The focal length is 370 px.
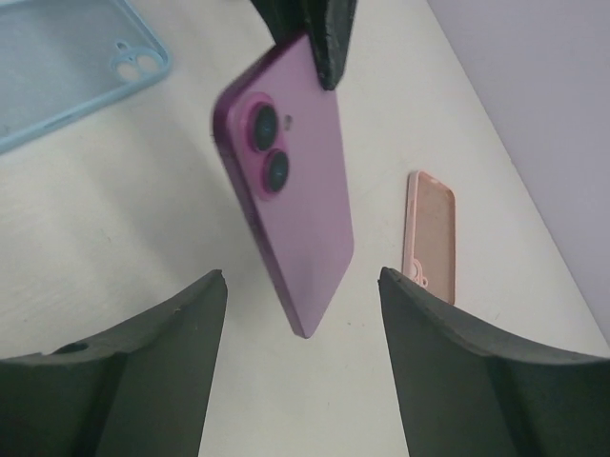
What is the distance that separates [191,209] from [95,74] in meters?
0.114

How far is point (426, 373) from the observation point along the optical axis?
0.301ft

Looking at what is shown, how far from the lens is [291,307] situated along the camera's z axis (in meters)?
0.182

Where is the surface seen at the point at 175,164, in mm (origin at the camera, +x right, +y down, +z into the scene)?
(-96, -51, 278)

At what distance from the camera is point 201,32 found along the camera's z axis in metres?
0.318

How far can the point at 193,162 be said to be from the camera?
0.942ft

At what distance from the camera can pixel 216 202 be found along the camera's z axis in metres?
0.292

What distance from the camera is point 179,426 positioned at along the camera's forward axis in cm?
9.4

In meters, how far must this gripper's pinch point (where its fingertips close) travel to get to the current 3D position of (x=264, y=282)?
0.158

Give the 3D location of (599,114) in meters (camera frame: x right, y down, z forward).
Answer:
(0.398, -0.157, 0.485)

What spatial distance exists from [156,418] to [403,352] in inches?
2.82

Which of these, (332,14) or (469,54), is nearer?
(332,14)

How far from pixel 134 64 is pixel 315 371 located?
0.933 feet

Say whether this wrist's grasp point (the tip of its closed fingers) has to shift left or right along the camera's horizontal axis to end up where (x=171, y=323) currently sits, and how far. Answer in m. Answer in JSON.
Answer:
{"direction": "left", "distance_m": 0.031}

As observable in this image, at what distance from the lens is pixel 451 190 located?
1.481 feet

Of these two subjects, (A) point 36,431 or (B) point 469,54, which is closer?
(A) point 36,431

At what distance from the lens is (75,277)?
8.72 inches

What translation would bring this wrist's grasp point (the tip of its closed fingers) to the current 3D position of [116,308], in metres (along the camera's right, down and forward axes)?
(-0.116, 0.031, 0.082)

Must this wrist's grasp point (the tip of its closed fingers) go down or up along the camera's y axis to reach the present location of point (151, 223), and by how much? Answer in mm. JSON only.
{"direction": "up", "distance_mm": 24}

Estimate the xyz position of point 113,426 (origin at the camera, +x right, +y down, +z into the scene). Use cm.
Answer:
(-3.3, 3.4, 6.3)

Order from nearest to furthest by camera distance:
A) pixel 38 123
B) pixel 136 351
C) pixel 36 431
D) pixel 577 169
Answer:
pixel 36 431, pixel 136 351, pixel 38 123, pixel 577 169

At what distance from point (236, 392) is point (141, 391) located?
21.4cm

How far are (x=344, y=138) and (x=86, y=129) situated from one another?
237 millimetres

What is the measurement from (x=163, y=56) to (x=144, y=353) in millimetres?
280

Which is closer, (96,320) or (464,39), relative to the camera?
(96,320)

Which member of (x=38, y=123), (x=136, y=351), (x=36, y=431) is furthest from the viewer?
(x=38, y=123)

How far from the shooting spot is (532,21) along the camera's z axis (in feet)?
1.600
